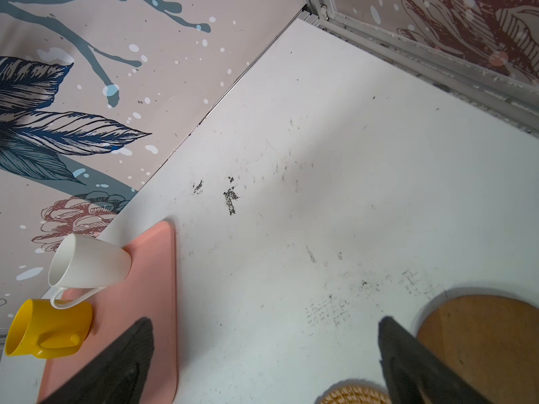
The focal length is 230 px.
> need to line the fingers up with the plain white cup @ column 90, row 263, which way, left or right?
I'm going with left.
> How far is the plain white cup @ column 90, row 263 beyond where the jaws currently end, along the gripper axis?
That'd be 23.4 centimeters.
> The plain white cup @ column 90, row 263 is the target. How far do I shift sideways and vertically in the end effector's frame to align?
The gripper should go 28.9 centimeters to the left and 17.2 centimeters down.
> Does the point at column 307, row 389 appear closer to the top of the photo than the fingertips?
No.
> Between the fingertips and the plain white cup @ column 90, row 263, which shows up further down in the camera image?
In the camera image, the fingertips appear further down.
